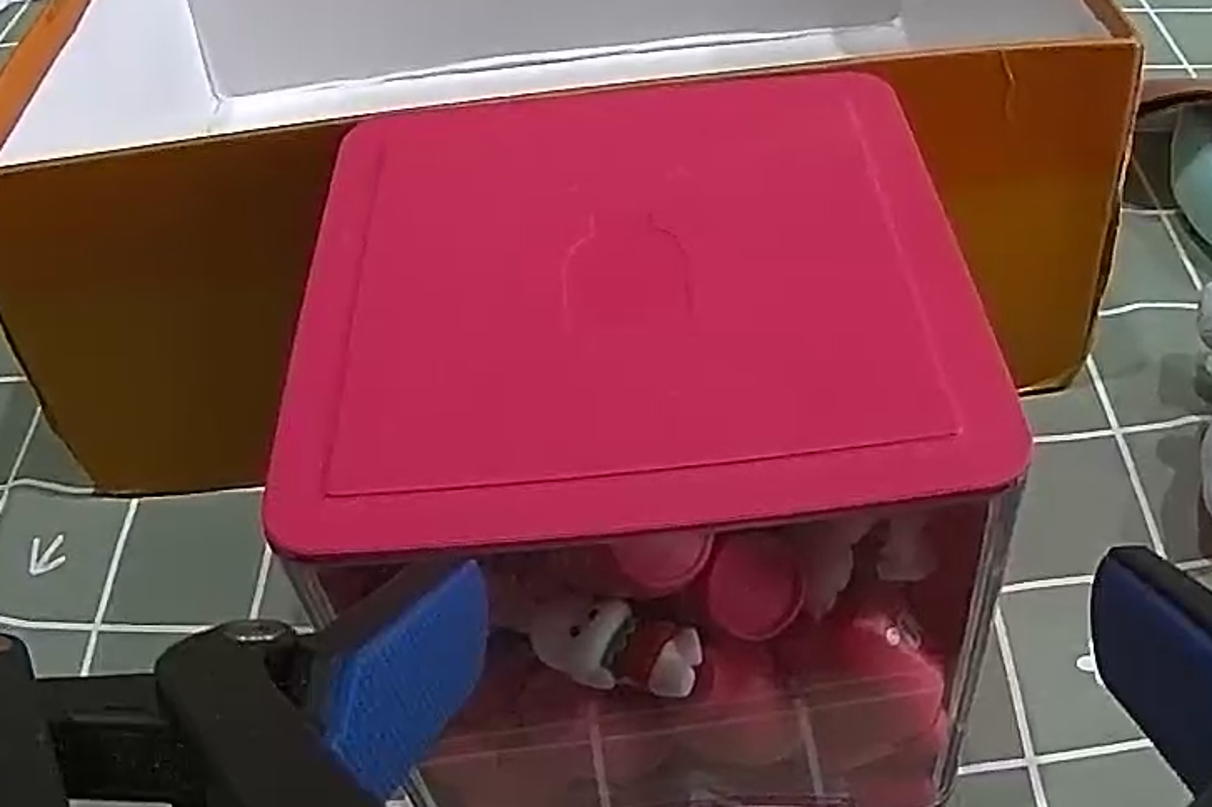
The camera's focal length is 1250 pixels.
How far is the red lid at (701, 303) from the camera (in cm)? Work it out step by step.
Real size ≈ 11.4 cm
Endpoints: (296, 343), (969, 277)
Size in the image = sqrt((969 - 296)^2 + (343 - 277)^2) = 676 px
Distance from the camera = focal length * real size / size in the image = 1250 * 11.4 / 676 = 21.1 cm
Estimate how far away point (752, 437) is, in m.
0.183
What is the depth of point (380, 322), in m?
0.201
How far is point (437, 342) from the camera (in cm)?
19.8
